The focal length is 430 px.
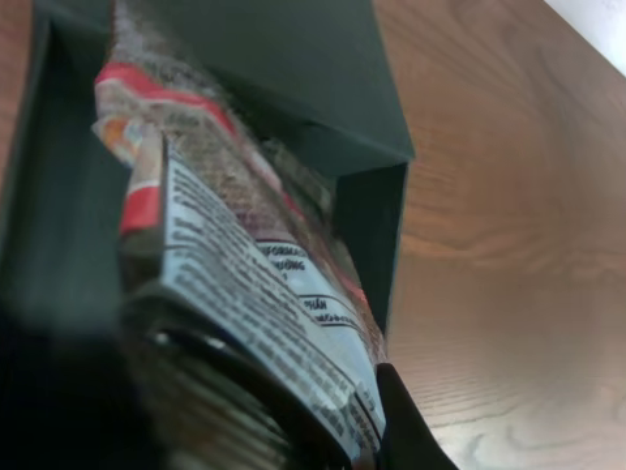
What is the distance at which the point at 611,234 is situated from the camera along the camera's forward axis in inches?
24.75

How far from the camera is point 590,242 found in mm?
583

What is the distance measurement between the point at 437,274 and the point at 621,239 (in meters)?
0.468

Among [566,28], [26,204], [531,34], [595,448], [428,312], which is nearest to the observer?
[26,204]

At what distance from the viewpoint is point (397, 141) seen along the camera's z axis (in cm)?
25.8

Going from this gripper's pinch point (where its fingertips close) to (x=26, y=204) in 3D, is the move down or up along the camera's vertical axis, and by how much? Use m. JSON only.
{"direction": "up", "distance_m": 0.048}

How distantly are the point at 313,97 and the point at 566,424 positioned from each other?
1.885 ft

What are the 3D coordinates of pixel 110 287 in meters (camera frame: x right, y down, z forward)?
(-0.105, 0.028, 0.231)

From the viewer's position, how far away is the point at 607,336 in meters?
0.618

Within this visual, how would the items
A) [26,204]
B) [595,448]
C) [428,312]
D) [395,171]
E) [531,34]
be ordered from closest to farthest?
[26,204]
[395,171]
[428,312]
[531,34]
[595,448]

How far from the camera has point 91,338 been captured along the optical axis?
227 mm

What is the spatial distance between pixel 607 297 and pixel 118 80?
734mm

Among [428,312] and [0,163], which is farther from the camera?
[428,312]

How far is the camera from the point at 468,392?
1.398ft

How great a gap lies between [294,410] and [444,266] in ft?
1.188

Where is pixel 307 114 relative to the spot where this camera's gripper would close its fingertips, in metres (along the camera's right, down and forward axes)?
(-0.011, -0.098, 0.130)

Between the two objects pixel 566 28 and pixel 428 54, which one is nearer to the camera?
pixel 428 54

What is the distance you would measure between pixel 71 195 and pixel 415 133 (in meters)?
0.278

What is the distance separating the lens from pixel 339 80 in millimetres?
247

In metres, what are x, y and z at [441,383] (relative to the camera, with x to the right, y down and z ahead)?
(0.125, 0.144, 0.401)

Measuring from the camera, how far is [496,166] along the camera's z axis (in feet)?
1.488

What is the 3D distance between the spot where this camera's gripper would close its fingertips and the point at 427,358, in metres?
0.323

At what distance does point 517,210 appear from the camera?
475 mm

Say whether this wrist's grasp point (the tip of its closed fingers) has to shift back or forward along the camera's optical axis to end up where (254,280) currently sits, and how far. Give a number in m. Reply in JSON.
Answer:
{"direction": "back", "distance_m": 0.017}

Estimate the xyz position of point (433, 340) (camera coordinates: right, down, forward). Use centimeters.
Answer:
(11.6, 10.0, 39.5)

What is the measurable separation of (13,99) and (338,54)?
0.172 metres

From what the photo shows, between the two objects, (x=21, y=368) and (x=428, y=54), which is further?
(x=428, y=54)
